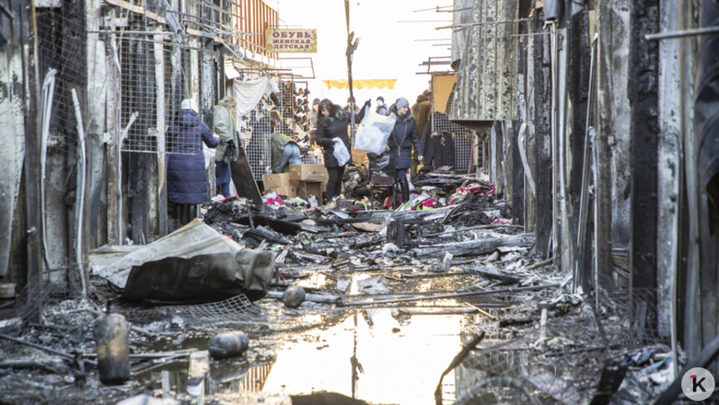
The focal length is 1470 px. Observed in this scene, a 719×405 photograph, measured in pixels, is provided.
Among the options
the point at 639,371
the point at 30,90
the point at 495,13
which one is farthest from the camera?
the point at 495,13

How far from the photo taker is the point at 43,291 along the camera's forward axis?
10.7 meters

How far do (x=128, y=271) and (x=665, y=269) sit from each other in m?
6.07

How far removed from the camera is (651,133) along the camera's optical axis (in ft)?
26.9

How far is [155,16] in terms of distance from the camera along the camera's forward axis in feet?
60.7

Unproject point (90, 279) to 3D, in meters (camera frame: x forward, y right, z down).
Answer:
(13.69, -2.51, 0.71)

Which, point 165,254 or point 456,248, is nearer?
point 165,254

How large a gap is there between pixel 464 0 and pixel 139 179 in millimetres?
12582

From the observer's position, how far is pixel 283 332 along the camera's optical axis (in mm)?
10453

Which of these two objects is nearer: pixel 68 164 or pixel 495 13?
pixel 68 164

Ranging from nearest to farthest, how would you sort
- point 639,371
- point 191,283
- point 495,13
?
point 639,371 < point 191,283 < point 495,13

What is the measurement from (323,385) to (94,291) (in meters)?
5.17

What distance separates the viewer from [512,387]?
739 centimetres

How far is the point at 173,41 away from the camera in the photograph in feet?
77.5

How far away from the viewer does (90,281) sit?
13273mm

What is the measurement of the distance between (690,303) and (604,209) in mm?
3838

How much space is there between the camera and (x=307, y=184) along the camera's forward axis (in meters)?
33.7

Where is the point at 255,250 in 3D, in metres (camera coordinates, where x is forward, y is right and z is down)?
(12.48, -0.89, 0.41)

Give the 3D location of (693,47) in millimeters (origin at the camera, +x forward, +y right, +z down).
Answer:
(6547, 1492, -693)

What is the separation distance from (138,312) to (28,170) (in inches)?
85.9

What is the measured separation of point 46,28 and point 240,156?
20293mm

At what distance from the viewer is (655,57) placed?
8156 mm

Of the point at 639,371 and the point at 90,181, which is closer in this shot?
the point at 639,371
